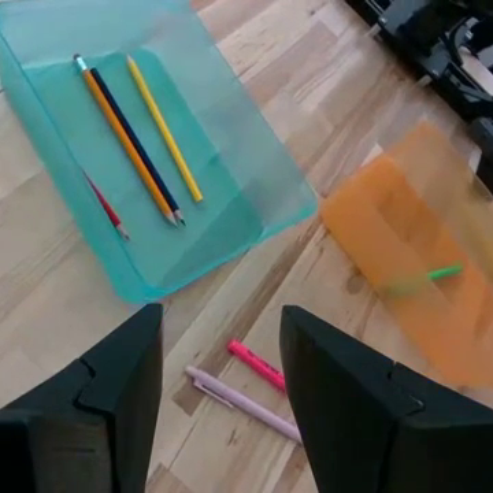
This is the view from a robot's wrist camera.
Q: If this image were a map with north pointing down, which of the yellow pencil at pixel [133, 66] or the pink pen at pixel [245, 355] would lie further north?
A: the pink pen
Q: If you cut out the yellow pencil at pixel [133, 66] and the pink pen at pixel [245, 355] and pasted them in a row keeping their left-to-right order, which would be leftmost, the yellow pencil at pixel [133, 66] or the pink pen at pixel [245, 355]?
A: the yellow pencil
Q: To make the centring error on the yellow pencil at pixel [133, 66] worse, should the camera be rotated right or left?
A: right
